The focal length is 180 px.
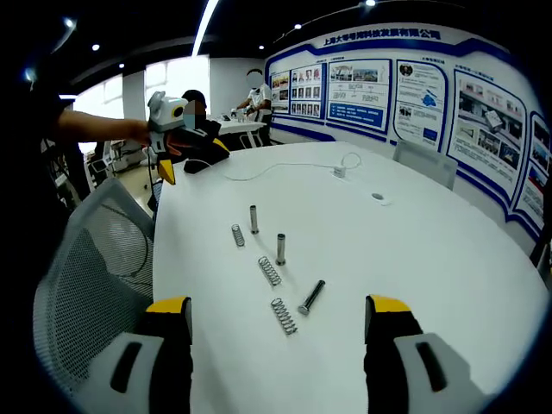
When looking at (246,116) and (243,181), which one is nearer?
(243,181)

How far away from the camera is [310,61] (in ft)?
7.924

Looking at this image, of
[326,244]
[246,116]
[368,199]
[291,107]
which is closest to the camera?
[326,244]

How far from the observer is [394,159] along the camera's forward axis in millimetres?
923

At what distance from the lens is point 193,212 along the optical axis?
0.413 m

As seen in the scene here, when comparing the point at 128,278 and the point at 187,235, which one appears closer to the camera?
the point at 128,278

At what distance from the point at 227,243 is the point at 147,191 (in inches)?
105.99

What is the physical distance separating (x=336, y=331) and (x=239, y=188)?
1.462 feet

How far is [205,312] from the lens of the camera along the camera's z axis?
20.7 centimetres

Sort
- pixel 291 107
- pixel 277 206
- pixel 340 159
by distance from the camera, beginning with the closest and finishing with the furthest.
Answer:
pixel 277 206 < pixel 340 159 < pixel 291 107

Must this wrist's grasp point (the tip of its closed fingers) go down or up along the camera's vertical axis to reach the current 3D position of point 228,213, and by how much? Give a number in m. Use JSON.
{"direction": "up", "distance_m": 0.062}

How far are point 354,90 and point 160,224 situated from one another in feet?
9.073

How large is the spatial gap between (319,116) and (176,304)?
3.346 metres

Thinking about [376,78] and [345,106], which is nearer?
[376,78]

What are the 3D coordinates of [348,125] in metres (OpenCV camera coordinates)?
(1.038, -1.328, 2.378)

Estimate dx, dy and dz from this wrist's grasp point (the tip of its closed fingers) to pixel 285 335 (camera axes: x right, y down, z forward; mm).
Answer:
(4, 88, 62)

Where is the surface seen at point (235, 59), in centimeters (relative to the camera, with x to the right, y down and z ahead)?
(-110.7, -394.1, 333.0)

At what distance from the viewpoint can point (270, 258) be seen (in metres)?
0.301

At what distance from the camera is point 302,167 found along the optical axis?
0.677 meters

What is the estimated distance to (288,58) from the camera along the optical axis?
286.0 centimetres

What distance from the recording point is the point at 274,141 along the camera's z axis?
14.440ft

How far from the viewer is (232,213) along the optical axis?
41.2 centimetres

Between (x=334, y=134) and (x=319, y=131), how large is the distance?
360 mm

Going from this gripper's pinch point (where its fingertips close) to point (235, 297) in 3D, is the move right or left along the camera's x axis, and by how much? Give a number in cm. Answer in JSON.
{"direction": "left", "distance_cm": 6.6}

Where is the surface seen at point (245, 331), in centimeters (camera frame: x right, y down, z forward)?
(-4.2, 14.7, 19.0)

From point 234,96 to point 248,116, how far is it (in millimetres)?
2063

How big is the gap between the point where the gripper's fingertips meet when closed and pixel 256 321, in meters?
0.114
